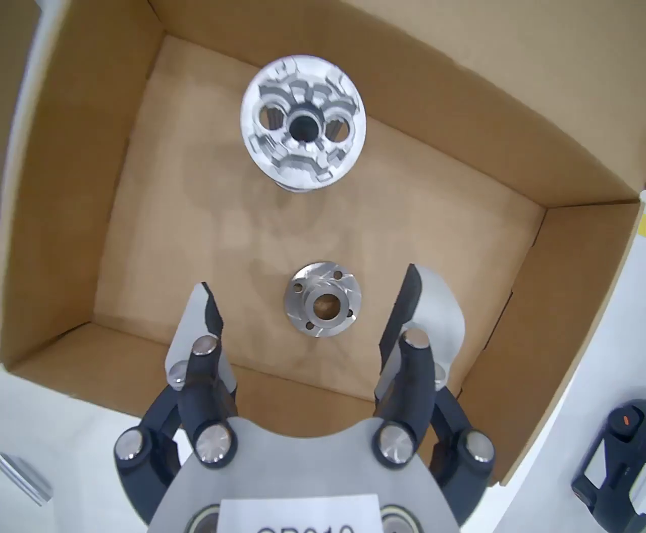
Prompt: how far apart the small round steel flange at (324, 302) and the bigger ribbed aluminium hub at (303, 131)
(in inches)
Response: Estimated: 4.6 in.

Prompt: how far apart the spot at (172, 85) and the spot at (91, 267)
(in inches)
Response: Estimated: 5.1 in.

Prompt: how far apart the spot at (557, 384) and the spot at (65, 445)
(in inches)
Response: Estimated: 14.7 in.

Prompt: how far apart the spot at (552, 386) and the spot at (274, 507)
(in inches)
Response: Estimated: 7.3 in.

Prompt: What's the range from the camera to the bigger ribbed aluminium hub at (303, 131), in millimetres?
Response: The depth is 108 mm.

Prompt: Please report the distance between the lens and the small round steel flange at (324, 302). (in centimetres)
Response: Maybe 18.5 cm.

